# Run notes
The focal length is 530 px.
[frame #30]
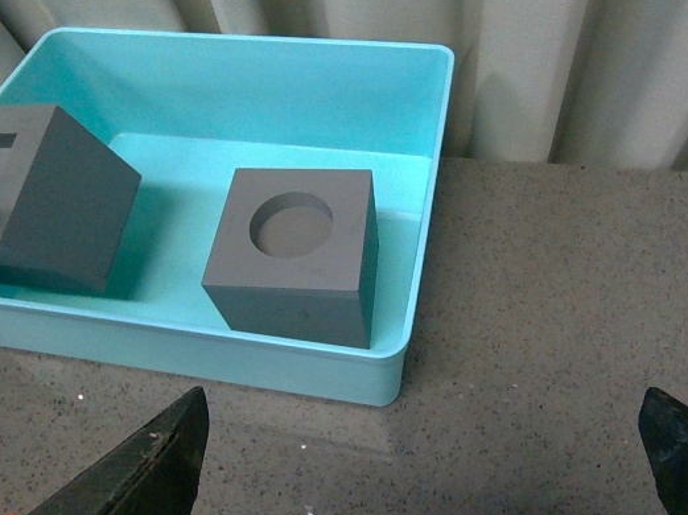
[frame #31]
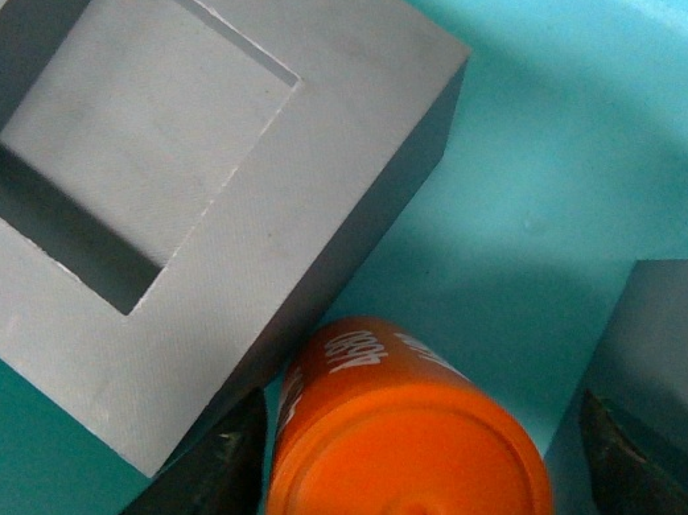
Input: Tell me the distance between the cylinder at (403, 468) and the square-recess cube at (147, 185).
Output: The real-world distance between the cylinder at (403, 468) and the square-recess cube at (147, 185) is approximately 7.0 cm.
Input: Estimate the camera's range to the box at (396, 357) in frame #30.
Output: The camera sees the box at (396, 357) in frame #30 at a depth of 24.4 cm.
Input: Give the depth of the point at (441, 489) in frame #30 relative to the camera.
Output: The distance from the camera to the point at (441, 489) in frame #30 is 29.4 cm.
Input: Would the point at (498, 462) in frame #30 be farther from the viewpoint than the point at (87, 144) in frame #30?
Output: no
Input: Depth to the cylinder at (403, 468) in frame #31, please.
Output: The camera sees the cylinder at (403, 468) in frame #31 at a depth of 7.1 cm.
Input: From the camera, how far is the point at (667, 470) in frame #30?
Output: From where the picture was taken, the point at (667, 470) in frame #30 is about 8.7 cm away.
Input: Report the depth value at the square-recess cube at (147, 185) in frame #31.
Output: The camera depth at the square-recess cube at (147, 185) in frame #31 is 10.2 cm.
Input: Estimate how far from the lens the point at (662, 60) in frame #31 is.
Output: The camera is separated from the point at (662, 60) in frame #31 by 14.9 cm.
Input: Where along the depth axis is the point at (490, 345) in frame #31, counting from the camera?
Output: The camera's distance to the point at (490, 345) in frame #31 comes out to 15.2 cm.
